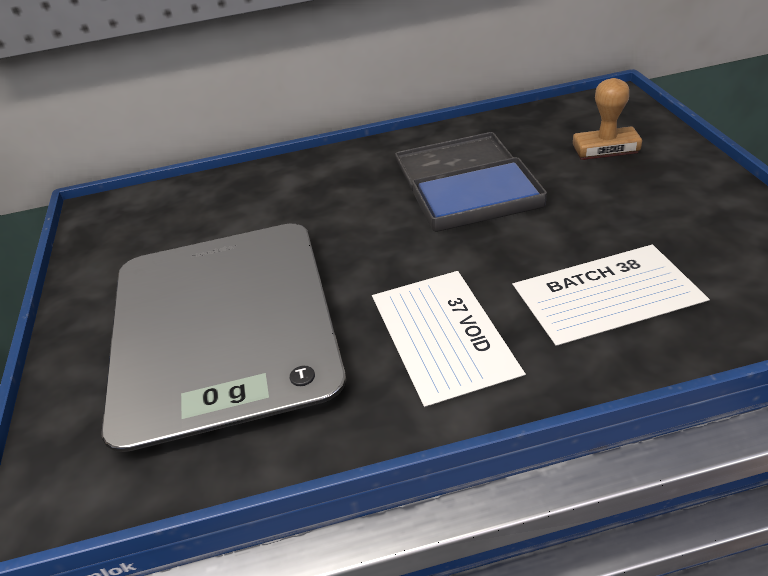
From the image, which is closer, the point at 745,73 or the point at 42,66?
the point at 42,66

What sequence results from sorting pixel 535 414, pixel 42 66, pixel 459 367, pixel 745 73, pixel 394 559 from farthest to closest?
pixel 745 73, pixel 42 66, pixel 459 367, pixel 535 414, pixel 394 559

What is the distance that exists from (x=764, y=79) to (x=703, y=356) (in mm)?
567

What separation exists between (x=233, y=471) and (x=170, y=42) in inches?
17.67

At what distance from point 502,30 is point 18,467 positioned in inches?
24.66

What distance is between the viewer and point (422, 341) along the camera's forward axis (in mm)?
522

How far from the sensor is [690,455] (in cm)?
46.2

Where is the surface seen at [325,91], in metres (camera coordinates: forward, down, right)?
(0.757, -0.215, -0.064)

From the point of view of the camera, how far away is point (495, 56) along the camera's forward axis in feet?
2.551

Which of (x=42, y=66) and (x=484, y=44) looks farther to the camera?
(x=484, y=44)

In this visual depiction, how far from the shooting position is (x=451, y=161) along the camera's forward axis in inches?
28.25

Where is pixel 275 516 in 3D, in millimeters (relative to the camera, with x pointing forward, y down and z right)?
(432, 143, -68)

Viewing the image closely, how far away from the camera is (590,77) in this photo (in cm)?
82.2

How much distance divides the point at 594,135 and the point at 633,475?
37.3 cm

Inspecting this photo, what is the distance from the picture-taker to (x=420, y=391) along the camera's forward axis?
0.485 m

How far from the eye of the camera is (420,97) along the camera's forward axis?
2.583ft

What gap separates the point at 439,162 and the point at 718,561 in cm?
45.9

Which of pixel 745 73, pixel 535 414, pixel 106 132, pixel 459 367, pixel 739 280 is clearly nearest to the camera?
pixel 535 414

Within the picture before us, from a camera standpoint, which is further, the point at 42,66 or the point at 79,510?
the point at 42,66

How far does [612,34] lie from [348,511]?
0.626 metres

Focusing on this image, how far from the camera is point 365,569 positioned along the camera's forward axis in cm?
43.0

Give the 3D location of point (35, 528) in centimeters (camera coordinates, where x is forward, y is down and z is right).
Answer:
(43.6, 15.2, -22.0)

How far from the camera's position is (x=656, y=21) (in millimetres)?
797
